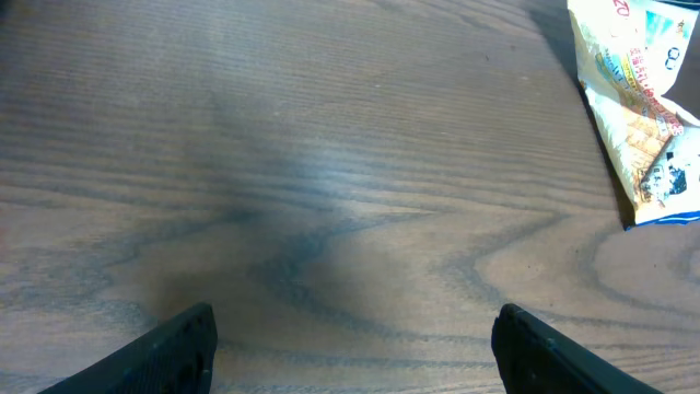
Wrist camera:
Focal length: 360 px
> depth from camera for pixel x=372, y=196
22.0 centimeters
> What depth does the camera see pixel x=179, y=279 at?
17.2 centimeters
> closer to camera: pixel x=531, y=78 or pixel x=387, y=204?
pixel x=387, y=204
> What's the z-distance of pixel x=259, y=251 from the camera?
18.8 centimeters
